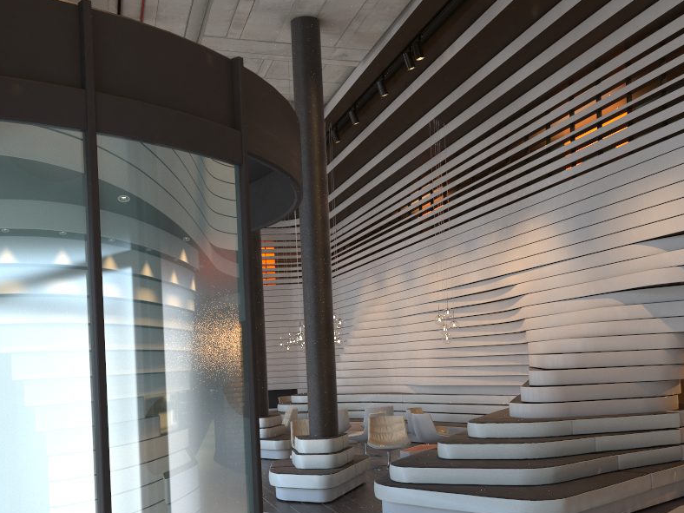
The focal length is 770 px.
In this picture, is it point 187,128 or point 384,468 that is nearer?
point 187,128

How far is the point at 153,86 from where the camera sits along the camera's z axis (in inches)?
101

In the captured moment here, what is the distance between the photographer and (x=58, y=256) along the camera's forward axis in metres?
2.27

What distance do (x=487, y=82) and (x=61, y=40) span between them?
967 centimetres

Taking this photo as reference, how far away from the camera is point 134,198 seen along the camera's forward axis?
96.5 inches

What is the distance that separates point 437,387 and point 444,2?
25.2ft

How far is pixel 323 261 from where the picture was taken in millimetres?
9645

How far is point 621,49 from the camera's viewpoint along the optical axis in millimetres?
9446

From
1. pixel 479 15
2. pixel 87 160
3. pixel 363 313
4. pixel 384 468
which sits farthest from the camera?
pixel 363 313

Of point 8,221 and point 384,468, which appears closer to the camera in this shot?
point 8,221

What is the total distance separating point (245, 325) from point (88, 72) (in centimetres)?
97

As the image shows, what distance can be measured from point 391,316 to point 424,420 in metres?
5.03

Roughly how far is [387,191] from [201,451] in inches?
587

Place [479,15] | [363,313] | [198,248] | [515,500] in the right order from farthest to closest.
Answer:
[363,313]
[479,15]
[515,500]
[198,248]

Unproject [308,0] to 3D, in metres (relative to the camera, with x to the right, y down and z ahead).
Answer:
(-0.40, -3.05, 9.63)

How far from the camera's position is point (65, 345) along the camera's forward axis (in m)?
2.24

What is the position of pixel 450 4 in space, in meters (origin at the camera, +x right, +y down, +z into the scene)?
(1.36, -3.14, 10.01)

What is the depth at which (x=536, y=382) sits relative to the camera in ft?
28.6

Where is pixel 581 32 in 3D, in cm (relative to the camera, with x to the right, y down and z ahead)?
(288, -267, 952)

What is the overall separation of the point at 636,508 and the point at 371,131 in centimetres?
865

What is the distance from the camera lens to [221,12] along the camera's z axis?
985 cm

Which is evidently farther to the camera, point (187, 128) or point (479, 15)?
point (479, 15)

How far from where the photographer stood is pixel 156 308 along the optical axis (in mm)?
2447
